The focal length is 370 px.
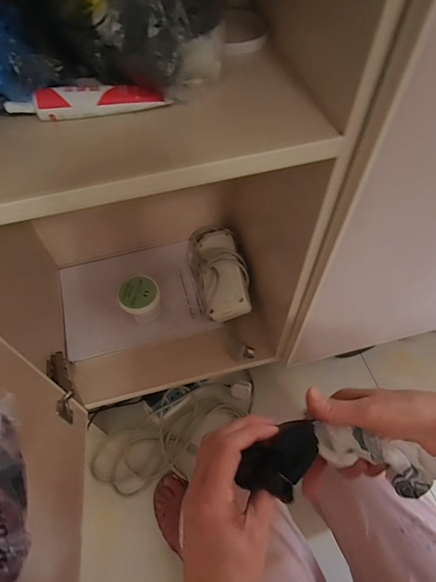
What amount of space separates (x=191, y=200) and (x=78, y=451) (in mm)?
508

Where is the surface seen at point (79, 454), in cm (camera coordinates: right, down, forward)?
(-22.0, 26.1, 56.9)

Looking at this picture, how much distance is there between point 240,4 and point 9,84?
0.284 meters

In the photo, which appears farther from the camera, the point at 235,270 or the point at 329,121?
the point at 235,270

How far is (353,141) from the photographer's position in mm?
315

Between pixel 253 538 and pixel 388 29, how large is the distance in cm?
35.0

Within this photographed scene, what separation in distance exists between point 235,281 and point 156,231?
0.211 m

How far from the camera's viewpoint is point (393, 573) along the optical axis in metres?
0.339

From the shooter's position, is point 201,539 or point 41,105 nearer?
point 201,539

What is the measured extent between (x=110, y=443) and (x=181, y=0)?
2.551ft

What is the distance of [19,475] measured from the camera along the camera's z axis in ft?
0.803

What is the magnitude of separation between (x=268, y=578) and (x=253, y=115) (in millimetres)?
430

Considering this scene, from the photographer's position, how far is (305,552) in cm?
36.0

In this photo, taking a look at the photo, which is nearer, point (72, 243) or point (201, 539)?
point (201, 539)

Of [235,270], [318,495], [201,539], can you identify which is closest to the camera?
[201,539]

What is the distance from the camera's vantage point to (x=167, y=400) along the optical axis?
834 mm

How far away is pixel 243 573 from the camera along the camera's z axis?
0.230 meters

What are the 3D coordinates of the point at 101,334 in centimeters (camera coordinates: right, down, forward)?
(-23.0, 8.5, 71.4)

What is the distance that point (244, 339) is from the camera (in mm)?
698

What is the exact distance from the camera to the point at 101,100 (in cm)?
32.3

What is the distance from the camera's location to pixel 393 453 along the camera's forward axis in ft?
0.927

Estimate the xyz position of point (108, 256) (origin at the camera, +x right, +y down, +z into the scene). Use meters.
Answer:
(-0.226, -0.069, 0.757)

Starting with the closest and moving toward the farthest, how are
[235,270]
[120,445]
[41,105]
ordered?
[41,105] → [235,270] → [120,445]
